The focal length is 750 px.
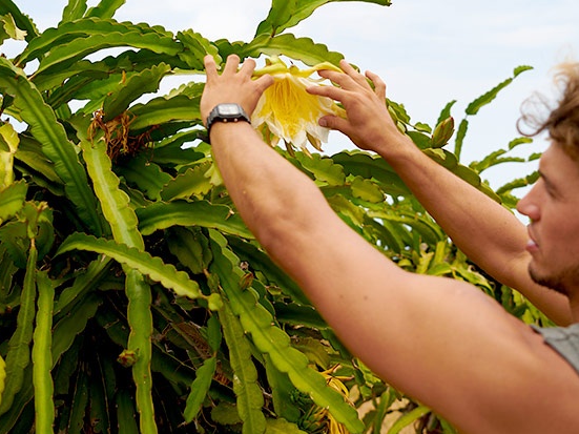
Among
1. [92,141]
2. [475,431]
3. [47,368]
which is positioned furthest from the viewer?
[92,141]

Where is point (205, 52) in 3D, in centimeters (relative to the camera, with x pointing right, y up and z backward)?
(-15, 30, -133)

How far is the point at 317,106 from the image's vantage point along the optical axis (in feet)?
4.26

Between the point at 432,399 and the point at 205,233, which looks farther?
the point at 205,233

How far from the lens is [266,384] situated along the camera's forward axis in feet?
4.92

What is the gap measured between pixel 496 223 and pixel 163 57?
715 mm

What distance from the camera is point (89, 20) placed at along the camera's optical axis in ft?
4.45

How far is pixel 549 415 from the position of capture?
839 millimetres

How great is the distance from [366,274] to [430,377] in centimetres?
14

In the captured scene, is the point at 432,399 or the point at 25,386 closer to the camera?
the point at 432,399

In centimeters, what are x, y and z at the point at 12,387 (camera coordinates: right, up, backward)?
(-41, -25, -113)

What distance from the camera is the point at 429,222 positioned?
288 centimetres

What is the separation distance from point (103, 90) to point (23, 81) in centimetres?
25

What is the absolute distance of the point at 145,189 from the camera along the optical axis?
1.39m

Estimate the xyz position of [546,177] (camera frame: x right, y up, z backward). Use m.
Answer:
(0.35, 0.05, -1.01)

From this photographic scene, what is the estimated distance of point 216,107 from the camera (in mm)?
1088

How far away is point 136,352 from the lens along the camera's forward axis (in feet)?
3.66

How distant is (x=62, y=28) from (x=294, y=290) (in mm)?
655

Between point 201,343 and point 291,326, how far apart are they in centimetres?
40

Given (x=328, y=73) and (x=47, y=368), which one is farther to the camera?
(x=328, y=73)

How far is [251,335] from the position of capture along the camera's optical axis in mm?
1259

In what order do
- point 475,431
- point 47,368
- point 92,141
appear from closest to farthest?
point 475,431 → point 47,368 → point 92,141

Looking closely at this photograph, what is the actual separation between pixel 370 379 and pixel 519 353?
0.81 meters
